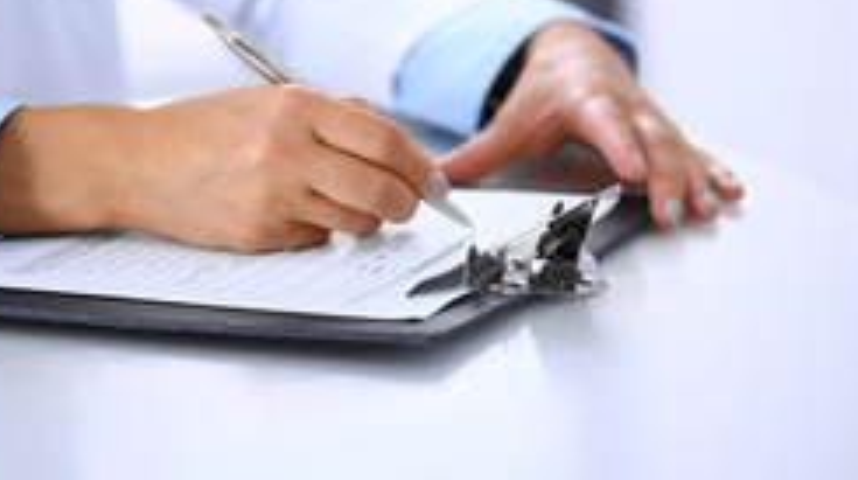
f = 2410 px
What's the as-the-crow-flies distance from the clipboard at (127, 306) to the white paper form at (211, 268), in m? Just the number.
0.057
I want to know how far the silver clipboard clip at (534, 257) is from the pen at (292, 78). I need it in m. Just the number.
0.142
